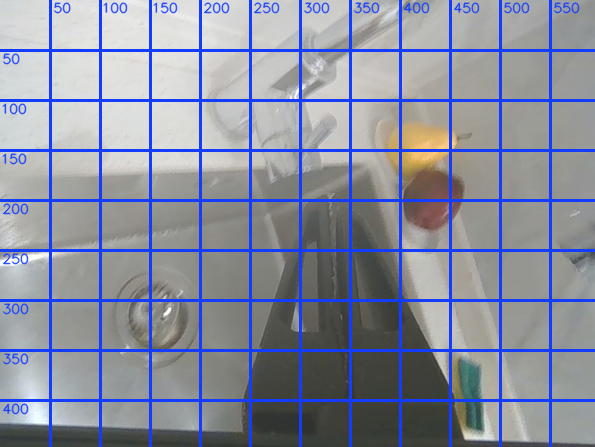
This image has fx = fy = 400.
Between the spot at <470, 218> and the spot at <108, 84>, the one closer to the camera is the spot at <108, 84>.
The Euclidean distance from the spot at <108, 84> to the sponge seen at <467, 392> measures 559 millimeters.
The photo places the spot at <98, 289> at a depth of 462 millimeters.
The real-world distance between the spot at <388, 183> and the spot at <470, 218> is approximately 145 millimeters.
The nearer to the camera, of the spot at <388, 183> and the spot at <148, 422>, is the spot at <148, 422>.
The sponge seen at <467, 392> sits 546 millimeters from the camera.
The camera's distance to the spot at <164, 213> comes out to 451 millimeters.
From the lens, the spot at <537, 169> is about 551 millimeters away.
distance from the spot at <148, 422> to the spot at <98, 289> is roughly 166 millimeters
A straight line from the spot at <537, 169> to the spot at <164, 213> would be 491 millimeters long.
